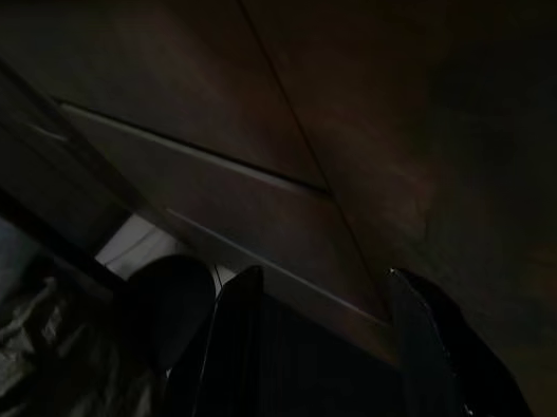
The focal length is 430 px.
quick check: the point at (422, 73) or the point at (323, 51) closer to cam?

the point at (422, 73)

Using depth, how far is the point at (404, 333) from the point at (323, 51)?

12.0 cm

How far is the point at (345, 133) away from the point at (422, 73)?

6.6 cm

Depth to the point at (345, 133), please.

21.2 cm

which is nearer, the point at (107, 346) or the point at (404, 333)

the point at (404, 333)

